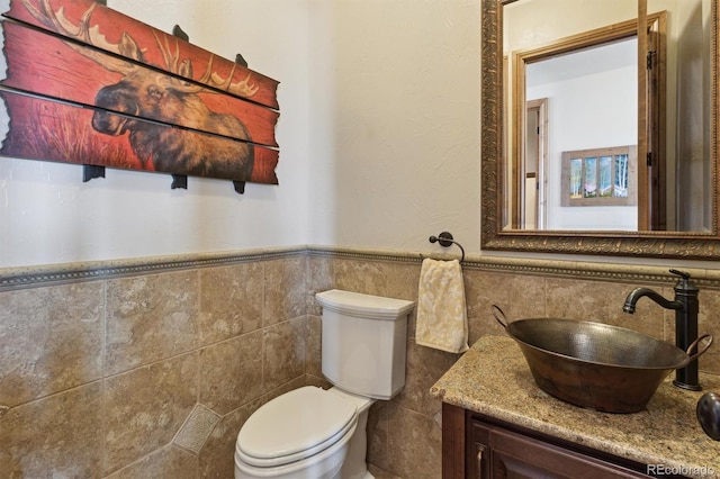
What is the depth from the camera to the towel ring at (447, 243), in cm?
139.6
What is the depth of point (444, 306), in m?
1.339
